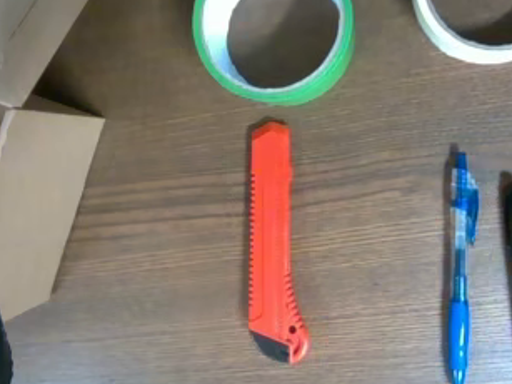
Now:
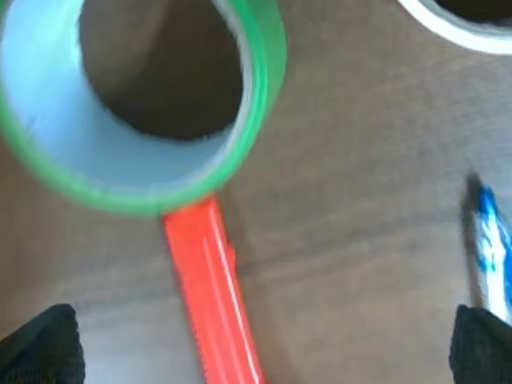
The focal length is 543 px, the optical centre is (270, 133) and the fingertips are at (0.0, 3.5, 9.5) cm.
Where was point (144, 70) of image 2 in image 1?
[263, 45]
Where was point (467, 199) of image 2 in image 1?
[449, 159]
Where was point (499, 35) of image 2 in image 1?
[477, 45]
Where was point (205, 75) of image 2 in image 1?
[300, 55]
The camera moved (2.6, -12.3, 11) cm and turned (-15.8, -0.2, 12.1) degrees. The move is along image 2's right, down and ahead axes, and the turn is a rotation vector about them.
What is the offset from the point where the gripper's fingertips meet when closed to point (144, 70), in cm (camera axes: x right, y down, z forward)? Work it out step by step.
In image 1: (263, 45)
Lens distortion: small
Corrected for the turn = (263, 45) rotated by (15.8, 0.2, -12.1) degrees = (228, -115)
Shift in y = -115 − 70 = -185 px
Pixels from centre = -115 − 133 = -248 px
Depth = (focal length × move down − pixels from centre × move ahead) ÷ shift = (543 × (-12.3) − (-248) × 11) ÷ (-185) = (-6678.9 − (-2728)) ÷ (-185) = -3950.9 ÷ (-185) = 21.4 cm
Right of the camera = (x − centre x) × depth ÷ focal length = (144 − 270) × 21.4 ÷ 543 = -5.0 cm
Down from the camera = (y − centre y) × depth ÷ focal length = (70 − 133) × 21.4 ÷ 543 = -2.5 cm
Offset = (right, down, depth) − fingertips = (-5.0, -2.5, 21.4) − (0.0, 3.5, 9.5) = (-5.0, -6.0, 11.9) cm
Would closing now pinch that exact spot? no
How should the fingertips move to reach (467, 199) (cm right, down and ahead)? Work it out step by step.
In image 1: (449, 159)
Lens distortion: small
Corrected for the turn = (449, 159) rotated by (15.8, 0.2, -12.1) degrees = (443, -32)
Shift in y = -32 − 199 = -231 px
Pixels from centre = -32 − 133 = -165 px
Depth = (focal length × move down − pixels from centre × move ahead) ÷ shift = (543 × (-12.3) − (-165) × 11) ÷ (-231) = (-6678.9 − (-1815)) ÷ (-231) = -4863.9 ÷ (-231) = 21.1 cm
Right of the camera = (x − centre x) × depth ÷ focal length = (467 − 270) × 21.1 ÷ 543 = 7.7 cm
Down from the camera = (y − centre y) × depth ÷ focal length = (199 − 133) × 21.1 ÷ 543 = 2.6 cm
Offset = (right, down, depth) − fingertips = (7.7, 2.6, 21.1) − (0.0, 3.5, 9.5) = (7.7, -0.9, 11.6) cm
Would closing now pinch that exact spot? no
